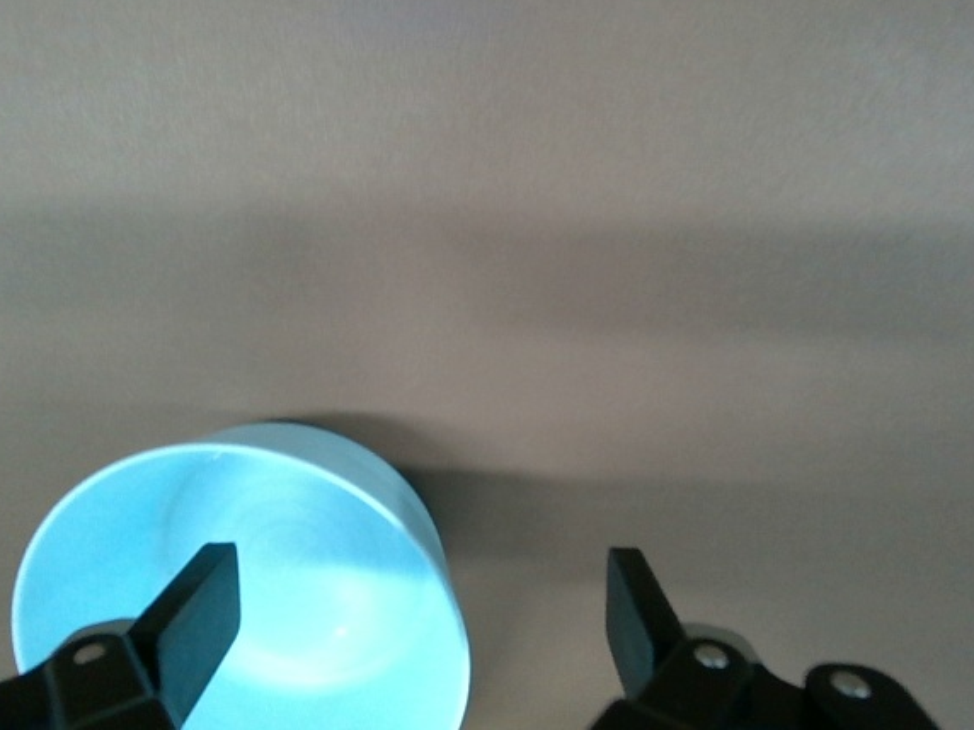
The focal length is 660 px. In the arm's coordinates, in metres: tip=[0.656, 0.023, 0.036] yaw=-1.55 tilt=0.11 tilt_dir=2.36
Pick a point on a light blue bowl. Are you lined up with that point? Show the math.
Light blue bowl: at (353, 644)
Going straight down, the gripper lands at: (431, 553)
Error right in the picture ≈ -0.031 m
Error up in the picture ≈ -0.052 m
Picture right, in the arm's axes = (cos(yaw), sin(yaw)) = (cos(-1.55), sin(-1.55)) = (0.021, -1.000)
Picture up, in the arm's axes = (-sin(yaw), cos(yaw)) = (1.000, 0.021)
Move = error right × picture right + error up × picture up = -0.031 × (0.021, -1.000) + (-0.052) × (1.000, 0.021) = (-0.053, 0.030) m
Target = tip + move = (0.656, 0.023) + (-0.053, 0.030) = (0.603, 0.053) m
Length of the move = √((-0.053)² + 0.030²) = 0.061 m
Lined up (within 0.02 m)? 0.061 ≥ 0.02, so no
